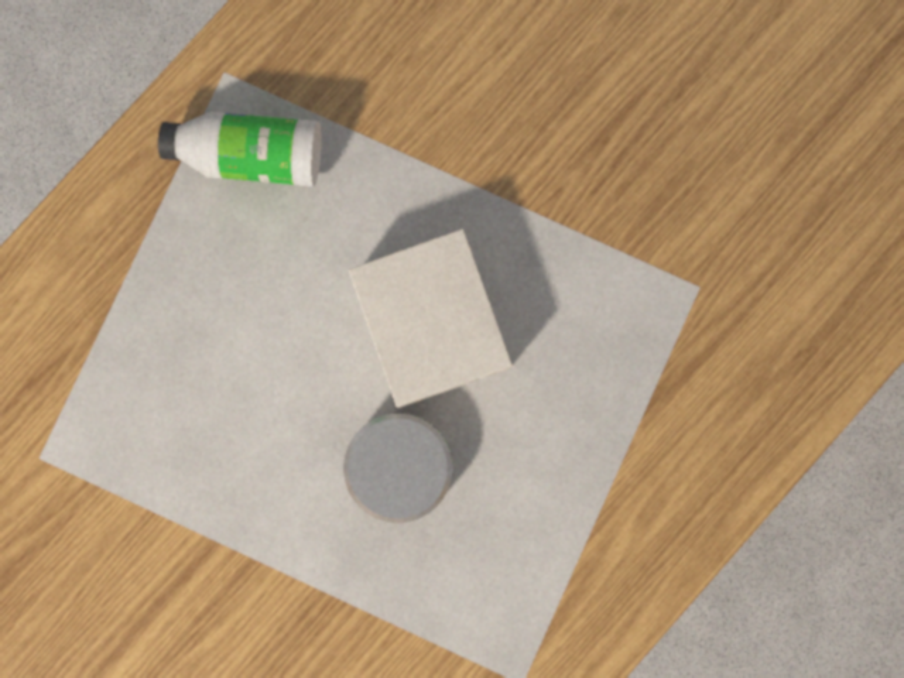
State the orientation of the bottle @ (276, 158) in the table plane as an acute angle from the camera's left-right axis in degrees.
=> approximately 5°
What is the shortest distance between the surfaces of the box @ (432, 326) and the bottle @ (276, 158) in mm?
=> approximately 76mm
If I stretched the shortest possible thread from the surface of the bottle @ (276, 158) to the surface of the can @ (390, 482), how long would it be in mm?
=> approximately 191mm
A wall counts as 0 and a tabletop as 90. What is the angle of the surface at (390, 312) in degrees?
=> approximately 90°
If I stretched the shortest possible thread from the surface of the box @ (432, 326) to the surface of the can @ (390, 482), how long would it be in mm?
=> approximately 5mm
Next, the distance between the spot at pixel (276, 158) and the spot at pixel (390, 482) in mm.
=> approximately 266mm
